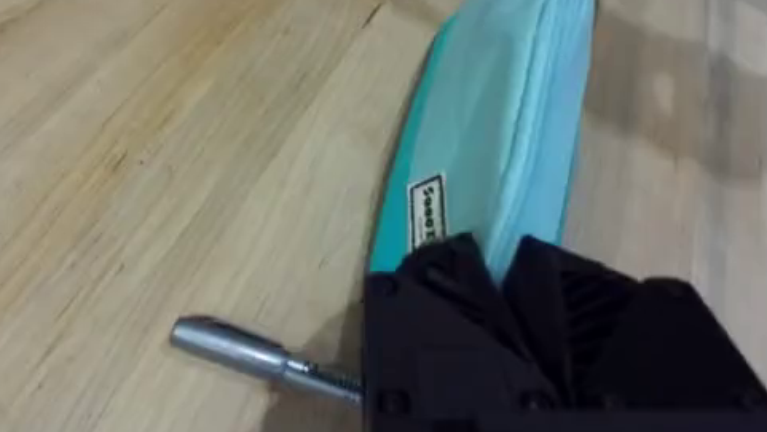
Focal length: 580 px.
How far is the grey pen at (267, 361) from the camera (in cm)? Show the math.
True size ≈ 1.5 cm
Edges: (261, 378), (275, 341)
Size in pixels = √((275 - 261)² + (378 - 341)²) = 40 px
Depth = focal length × true size / size in pixels = 580 × 1.5 / 40 = 21.8 cm
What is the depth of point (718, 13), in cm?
47.2
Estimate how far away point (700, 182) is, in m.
0.362
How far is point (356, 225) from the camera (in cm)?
27.2
